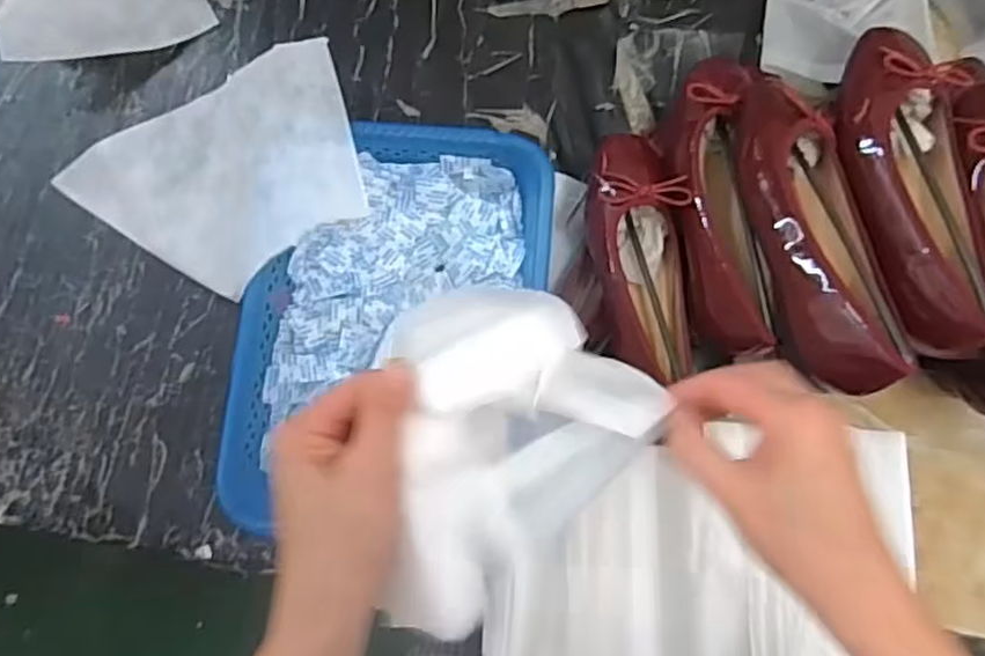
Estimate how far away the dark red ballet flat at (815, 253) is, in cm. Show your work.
Edges: (751, 77), (863, 396)
Physical span ≈ 23.5 cm
Apparent span = √((863 − 751)² + (396 − 77)²) = 338 px
Focal length ≈ 760 px
Depth = focal length × physical span / apparent span = 760 × 23.5 / 338 = 52.8 cm
